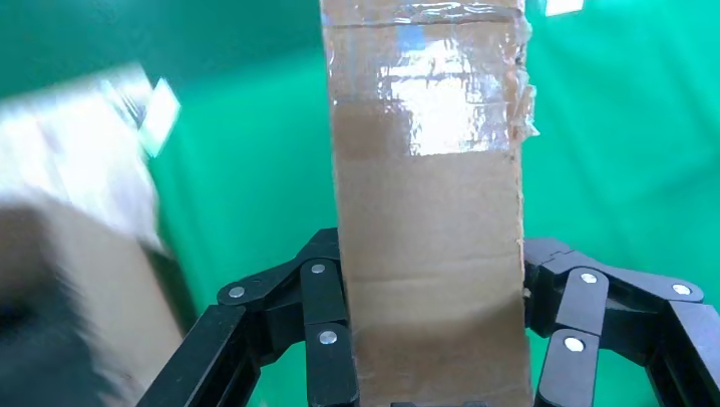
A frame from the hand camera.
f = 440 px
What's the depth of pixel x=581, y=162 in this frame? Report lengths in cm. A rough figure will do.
About 60 centimeters.
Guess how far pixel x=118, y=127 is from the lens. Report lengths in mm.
About 473 millimeters.
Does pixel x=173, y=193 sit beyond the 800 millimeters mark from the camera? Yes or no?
No.
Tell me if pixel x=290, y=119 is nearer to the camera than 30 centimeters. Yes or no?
No.
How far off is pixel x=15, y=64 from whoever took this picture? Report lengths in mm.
About 460 millimeters.
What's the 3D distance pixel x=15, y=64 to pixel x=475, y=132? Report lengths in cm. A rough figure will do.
About 53 centimeters.
